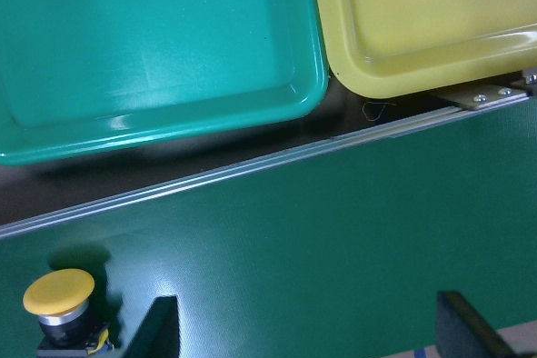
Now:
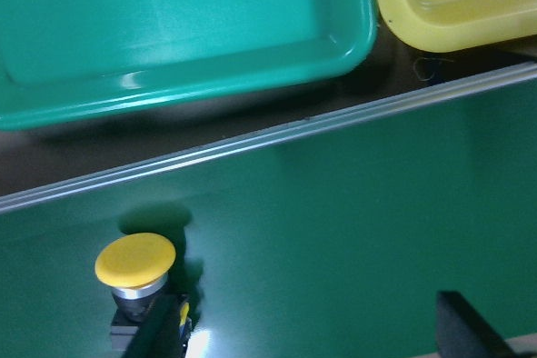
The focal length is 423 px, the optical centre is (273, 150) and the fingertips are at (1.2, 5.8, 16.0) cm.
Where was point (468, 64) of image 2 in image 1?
[405, 108]
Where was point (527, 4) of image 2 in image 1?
[449, 59]
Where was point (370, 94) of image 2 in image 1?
[328, 131]
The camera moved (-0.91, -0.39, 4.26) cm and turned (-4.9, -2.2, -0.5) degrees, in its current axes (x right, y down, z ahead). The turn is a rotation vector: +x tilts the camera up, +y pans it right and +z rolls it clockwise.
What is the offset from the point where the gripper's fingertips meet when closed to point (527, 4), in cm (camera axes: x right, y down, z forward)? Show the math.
Match in image 1: (449, 59)
Lens distortion: small
Without the rotation = (449, 59) rotated by (4.9, 2.2, 0.5) degrees = (474, 20)
Disparity in x = 474 - 527 = -53 px
Pixels from centre = 474 - 273 = 201 px
Depth = (focal length · move right - pixels from centre · move ahead) / disparity = (423 · (-0.91) - 201 · 4.26) / (-53) = (-384.93 - 856.26) / (-53) = -1241.19 / (-53) = 23.4 cm
Right of the camera = (x - centre x) · depth / focal length = (527 - 273) · 23.4 / 423 = 14.1 cm
Down from the camera = (y - centre y) · depth / focal length = (4 - 150) · 23.4 / 423 = -8.1 cm
From the fingertips = (right, down, depth) - fingertips = (14.1, -8.1, 23.4) - (1.2, 5.8, 16.0) = (12.9, -13.9, 7.4) cm
Between the fingers? no
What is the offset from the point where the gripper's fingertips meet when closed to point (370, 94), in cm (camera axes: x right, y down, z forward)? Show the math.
Match in image 1: (328, 131)
Lens distortion: small
Without the rotation = (328, 131) rotated by (4.9, 2.2, 0.5) degrees = (345, 95)
Disparity in x = 345 - 370 = -25 px
Pixels from centre = 345 - 273 = 72 px
Depth = (focal length · move right - pixels from centre · move ahead) / disparity = (423 · (-0.91) - 72 · 4.26) / (-25) = (-384.93 - 306.72) / (-25) = -691.65 / (-25) = 27.7 cm
Right of the camera = (x - centre x) · depth / focal length = (370 - 273) · 27.7 / 423 = 6.4 cm
Down from the camera = (y - centre y) · depth / focal length = (94 - 150) · 27.7 / 423 = -3.7 cm
From the fingertips = (right, down, depth) - fingertips = (6.4, -3.7, 27.7) - (1.2, 5.8, 16.0) = (5.2, -9.5, 11.7) cm
Between the fingers? no
